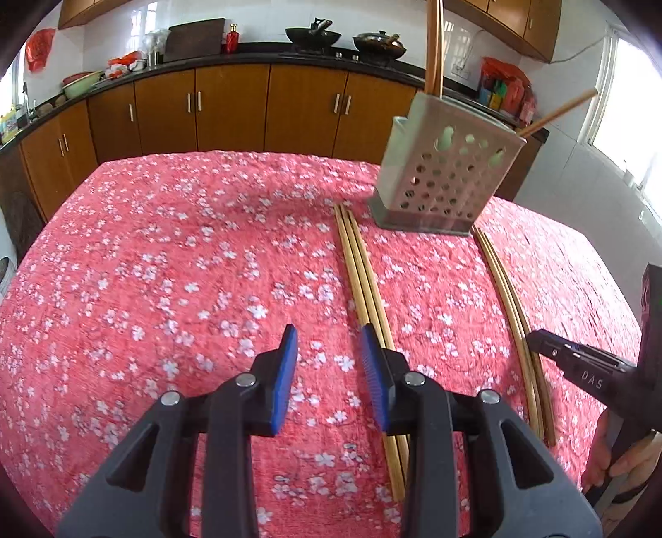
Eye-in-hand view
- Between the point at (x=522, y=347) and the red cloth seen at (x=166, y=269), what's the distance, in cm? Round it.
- Approximately 32 cm
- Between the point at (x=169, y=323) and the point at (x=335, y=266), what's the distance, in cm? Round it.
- Approximately 14 cm
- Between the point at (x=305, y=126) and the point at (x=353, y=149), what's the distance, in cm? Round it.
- Approximately 31 cm
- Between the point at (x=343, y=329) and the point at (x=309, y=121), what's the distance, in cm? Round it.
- Approximately 128 cm
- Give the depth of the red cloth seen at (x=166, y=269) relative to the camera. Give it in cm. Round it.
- Approximately 18 cm
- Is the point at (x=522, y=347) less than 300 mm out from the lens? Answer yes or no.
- Yes
